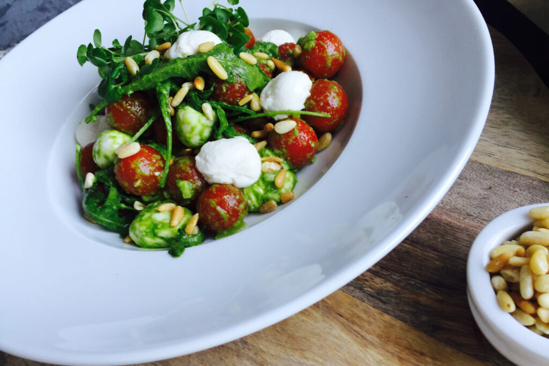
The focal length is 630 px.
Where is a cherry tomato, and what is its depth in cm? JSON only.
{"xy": [326, 105], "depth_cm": 32.7}
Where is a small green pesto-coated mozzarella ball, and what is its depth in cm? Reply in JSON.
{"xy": [108, 147], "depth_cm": 31.7}
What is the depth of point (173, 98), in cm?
32.1
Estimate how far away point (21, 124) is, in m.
0.345
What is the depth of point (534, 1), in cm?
37.3
